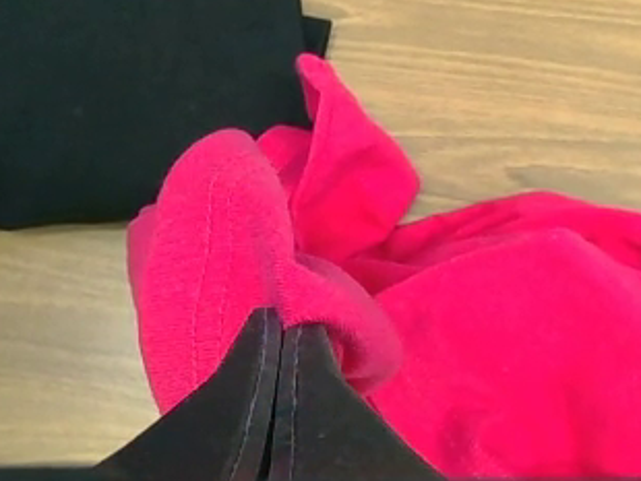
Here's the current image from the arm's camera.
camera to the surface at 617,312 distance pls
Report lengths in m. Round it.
Roughly 0.29 metres.
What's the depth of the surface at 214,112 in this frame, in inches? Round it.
Looks like 14 inches.
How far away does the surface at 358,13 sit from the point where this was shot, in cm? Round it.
Maybe 40 centimetres.
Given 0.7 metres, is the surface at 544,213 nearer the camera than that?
yes
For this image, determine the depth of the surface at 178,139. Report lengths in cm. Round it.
The depth is 35 centimetres.
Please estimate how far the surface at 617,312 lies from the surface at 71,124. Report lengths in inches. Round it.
Looks like 9 inches.
